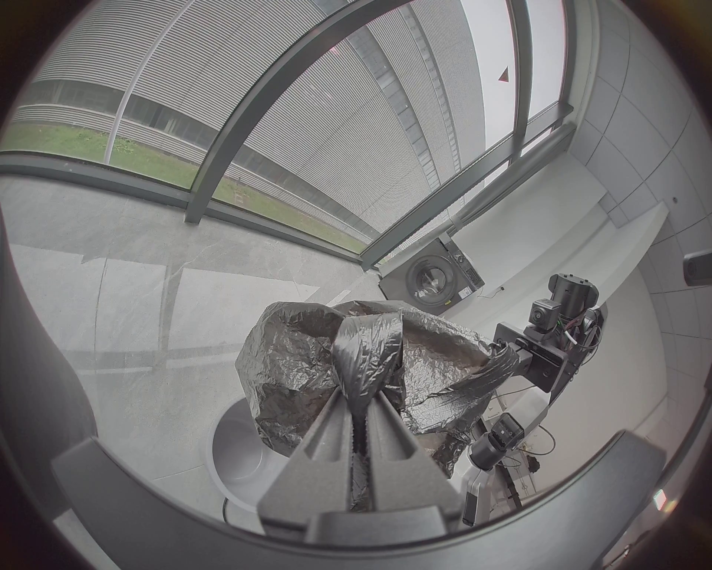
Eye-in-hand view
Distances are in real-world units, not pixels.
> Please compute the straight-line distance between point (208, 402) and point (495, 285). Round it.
About 2.3 m.
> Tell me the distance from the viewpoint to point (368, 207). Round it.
About 1.4 m.
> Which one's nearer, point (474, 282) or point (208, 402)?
Point (208, 402).
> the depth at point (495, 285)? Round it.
About 1.7 m.
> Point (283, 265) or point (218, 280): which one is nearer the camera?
Point (218, 280).
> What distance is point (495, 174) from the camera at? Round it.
About 1.5 m.
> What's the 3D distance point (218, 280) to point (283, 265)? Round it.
About 0.4 m.
